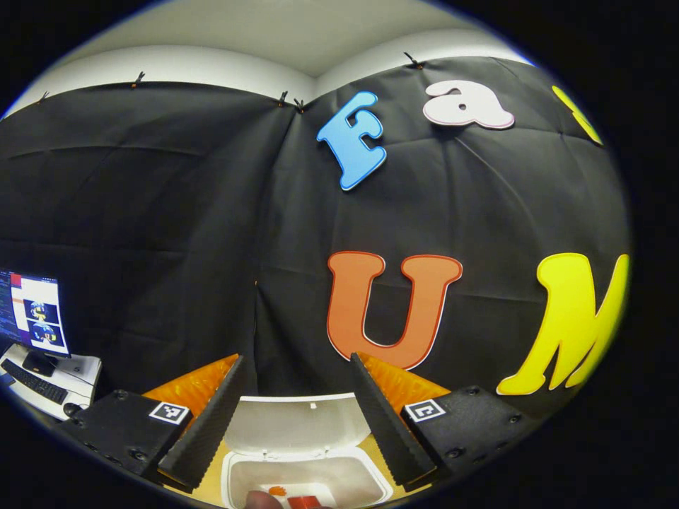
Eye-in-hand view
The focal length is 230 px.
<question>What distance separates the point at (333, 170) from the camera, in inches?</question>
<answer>around 23.7 in</answer>
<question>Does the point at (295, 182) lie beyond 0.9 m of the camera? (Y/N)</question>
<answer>N</answer>
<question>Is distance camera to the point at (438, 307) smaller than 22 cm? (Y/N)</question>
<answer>N</answer>
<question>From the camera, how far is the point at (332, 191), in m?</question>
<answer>around 0.591 m</answer>
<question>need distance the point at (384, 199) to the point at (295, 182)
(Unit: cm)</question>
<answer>around 32.5 cm</answer>
